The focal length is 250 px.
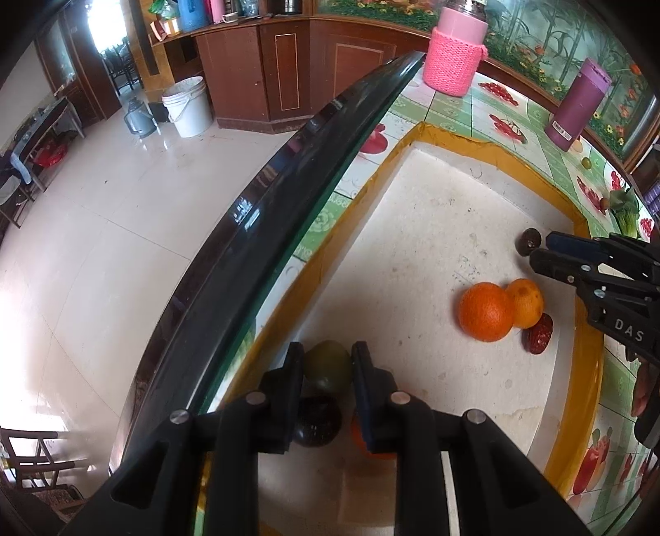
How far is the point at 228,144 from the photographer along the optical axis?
1.274 metres

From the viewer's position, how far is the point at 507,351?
0.432ft

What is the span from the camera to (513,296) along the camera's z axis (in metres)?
0.126

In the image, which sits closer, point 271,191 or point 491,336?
point 491,336

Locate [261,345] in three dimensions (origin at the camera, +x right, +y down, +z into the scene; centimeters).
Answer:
(-2.6, 2.4, 9.6)

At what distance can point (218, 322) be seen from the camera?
0.433 feet

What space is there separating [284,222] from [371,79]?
0.289 m

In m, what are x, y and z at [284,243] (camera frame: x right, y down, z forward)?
(-0.025, -0.024, 0.150)

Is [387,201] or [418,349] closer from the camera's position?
[418,349]

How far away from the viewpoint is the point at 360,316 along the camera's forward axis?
13.9cm

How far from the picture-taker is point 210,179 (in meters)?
1.155

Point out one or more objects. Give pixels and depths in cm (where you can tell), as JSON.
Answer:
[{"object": "dark round fruit", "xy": [317, 421], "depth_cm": 10.0}, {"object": "orange", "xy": [358, 433]}, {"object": "yellow-rimmed tray", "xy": [454, 140], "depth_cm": 17.0}, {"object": "red date", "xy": [538, 339], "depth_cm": 11.8}, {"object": "green fruit", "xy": [328, 367], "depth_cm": 11.4}]

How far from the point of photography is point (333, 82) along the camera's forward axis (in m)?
1.003

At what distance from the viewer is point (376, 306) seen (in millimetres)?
142

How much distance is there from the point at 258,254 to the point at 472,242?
15.0 cm

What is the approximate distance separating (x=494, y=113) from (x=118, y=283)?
4.763ft

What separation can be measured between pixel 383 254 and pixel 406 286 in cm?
2.5

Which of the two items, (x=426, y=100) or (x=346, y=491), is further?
(x=426, y=100)
